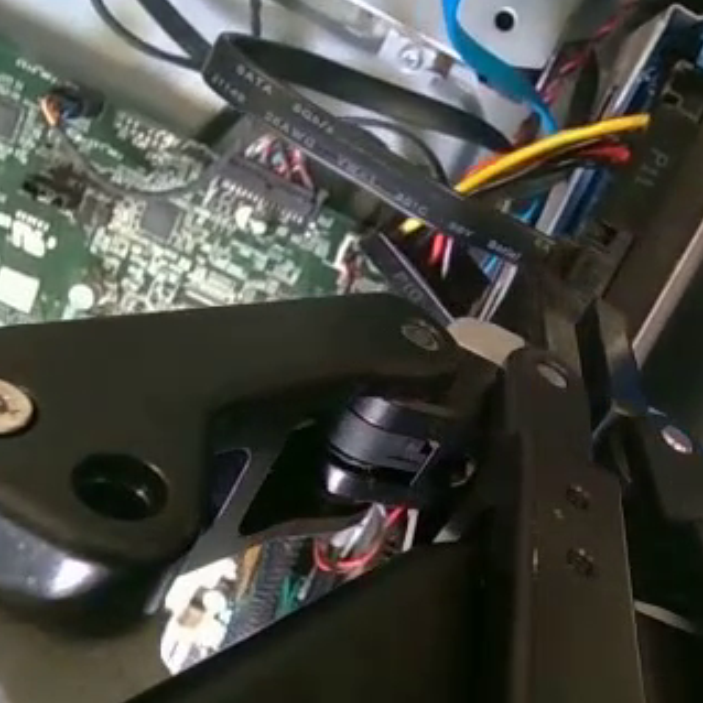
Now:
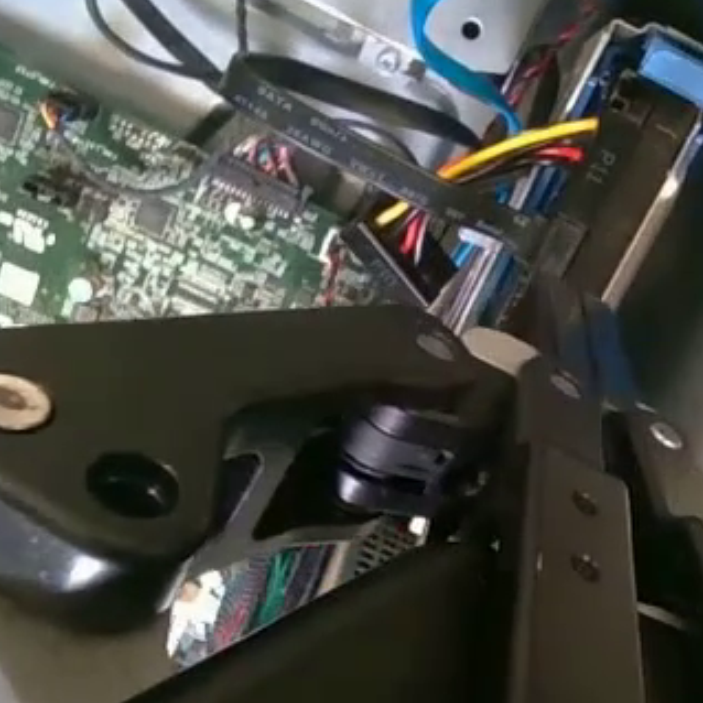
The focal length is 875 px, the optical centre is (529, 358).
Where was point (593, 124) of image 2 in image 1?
[644, 120]
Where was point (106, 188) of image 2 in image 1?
[110, 189]
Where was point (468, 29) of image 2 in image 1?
[501, 20]
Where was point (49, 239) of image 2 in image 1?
[50, 242]
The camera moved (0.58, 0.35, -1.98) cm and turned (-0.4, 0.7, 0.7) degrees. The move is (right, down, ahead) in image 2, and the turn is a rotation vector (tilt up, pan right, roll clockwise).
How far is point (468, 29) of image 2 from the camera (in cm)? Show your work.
Match in image 1: (501, 20)
Lens distortion: small
Without the rotation = (501, 20) rotated by (0.4, -0.7, -0.7) degrees = (486, 13)
Disparity in x = 486 - 468 = 18 px
Pixels from centre = 486 - 529 = -43 px
Depth = (focal length * move right - pixels from centre * move ahead) / disparity = (875 * 0.58 - (-43) * (-1.98)) / 18 = (507.5 - 85.14) / 18 = 422.36 / 18 = 23.5 cm
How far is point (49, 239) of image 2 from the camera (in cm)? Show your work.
Match in image 1: (50, 242)
Lens distortion: small
Without the rotation = (50, 242) rotated by (0.4, -0.7, -0.7) degrees = (34, 241)
Disparity in x = 34 - 49 = -15 px
Pixels from centre = 34 - 529 = -495 px
Depth = (focal length * move right - pixels from centre * move ahead) / disparity = (875 * 0.58 - (-495) * (-1.98)) / (-15) = (507.5 - 980.1) / (-15) = -472.6 / (-15) = 31.5 cm
